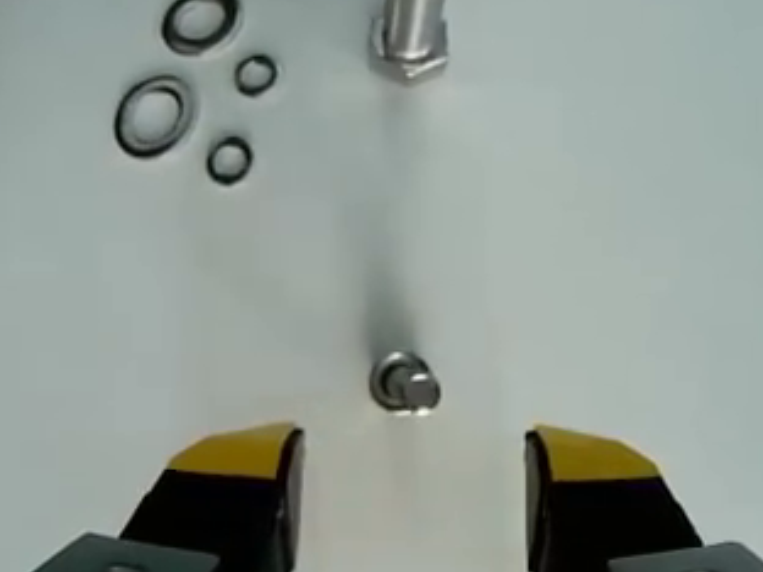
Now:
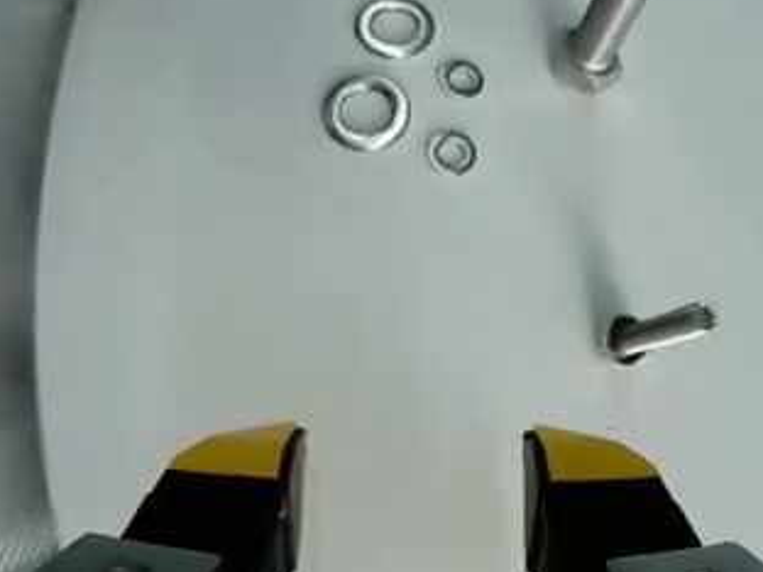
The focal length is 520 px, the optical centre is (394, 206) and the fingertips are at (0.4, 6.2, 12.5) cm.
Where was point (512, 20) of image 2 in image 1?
[332, 8]
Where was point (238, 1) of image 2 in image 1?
[68, 3]
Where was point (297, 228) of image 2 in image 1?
[80, 240]
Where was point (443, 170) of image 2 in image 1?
[218, 178]
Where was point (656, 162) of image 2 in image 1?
[484, 168]
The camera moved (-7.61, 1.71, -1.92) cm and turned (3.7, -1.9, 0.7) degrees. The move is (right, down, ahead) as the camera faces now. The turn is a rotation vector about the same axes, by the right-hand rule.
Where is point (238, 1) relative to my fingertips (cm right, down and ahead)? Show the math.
Match in image 1: (68, 3)
Lens distortion: too large to triangulate
Depth ≈ 23.2 cm
Right of the camera ≈ -7.6 cm
Down from the camera ≈ -10.1 cm
Offset = (right, down, depth) - fingertips = (-7.6, -10.1, 23.2) - (0.4, 6.2, 12.5) = (-8.0, -16.3, 10.7) cm
Between the fingers? no
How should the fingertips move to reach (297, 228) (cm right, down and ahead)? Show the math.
Match in image 1: (80, 240)
Lens distortion: too large to triangulate
Depth ≈ 19.2 cm
Right of the camera = (x - centre x) · depth / focal length = (297 - 394) · 19.2 / 520 = -3.6 cm
Down from the camera = (y - centre y) · depth / focal length = (228 - 206) · 19.2 / 520 = 0.8 cm
Offset = (right, down, depth) - fingertips = (-3.6, 0.8, 19.2) - (0.4, 6.2, 12.5) = (-4.0, -5.4, 6.7) cm
Between the fingers? no
